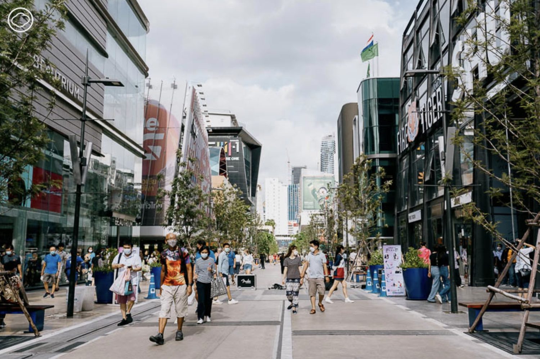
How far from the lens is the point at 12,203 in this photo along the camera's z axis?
11945 millimetres

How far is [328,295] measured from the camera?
1934 centimetres

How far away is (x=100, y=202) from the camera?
32.8 m

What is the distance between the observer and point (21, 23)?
11.6 metres

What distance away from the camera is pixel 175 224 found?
2816cm

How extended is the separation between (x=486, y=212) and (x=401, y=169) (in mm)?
21340

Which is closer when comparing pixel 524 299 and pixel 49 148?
pixel 524 299

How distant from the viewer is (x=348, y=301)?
56.7 ft

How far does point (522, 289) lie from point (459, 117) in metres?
4.00

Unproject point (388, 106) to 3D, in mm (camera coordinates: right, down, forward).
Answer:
(13063, -8008, 57062)

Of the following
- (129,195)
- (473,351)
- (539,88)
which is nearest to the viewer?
(473,351)

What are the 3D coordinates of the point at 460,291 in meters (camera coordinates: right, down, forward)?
(7.85, 4.60, 21.38)

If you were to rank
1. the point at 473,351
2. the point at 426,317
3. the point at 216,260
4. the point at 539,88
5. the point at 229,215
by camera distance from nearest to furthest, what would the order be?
the point at 473,351 < the point at 539,88 < the point at 426,317 < the point at 216,260 < the point at 229,215

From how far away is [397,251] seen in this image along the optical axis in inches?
802

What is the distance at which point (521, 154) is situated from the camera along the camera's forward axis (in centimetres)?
1041

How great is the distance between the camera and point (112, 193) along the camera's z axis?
3469 centimetres

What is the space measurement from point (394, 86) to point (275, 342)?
51460 mm

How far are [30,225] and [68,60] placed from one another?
8.97 m

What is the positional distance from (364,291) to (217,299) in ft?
25.6

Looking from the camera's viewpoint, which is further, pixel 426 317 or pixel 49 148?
pixel 49 148

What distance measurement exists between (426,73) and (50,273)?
14984 mm

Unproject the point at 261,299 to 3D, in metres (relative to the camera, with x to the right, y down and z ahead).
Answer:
(-0.32, 4.38, 18.86)

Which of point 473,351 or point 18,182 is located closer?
point 473,351
